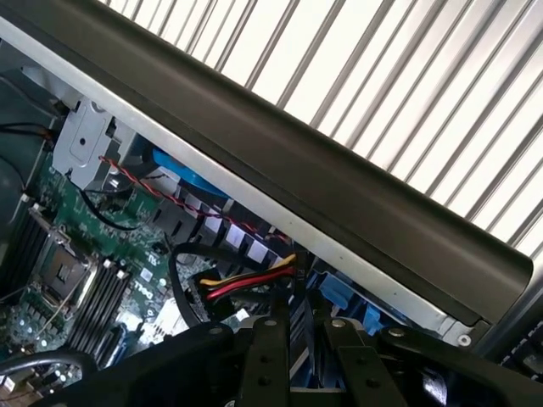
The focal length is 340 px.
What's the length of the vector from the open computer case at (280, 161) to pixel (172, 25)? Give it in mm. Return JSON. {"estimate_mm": 284}
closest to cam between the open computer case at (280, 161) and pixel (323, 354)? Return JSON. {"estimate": "pixel (323, 354)"}
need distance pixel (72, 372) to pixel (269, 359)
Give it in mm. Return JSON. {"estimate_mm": 436}
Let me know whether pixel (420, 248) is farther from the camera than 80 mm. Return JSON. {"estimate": true}
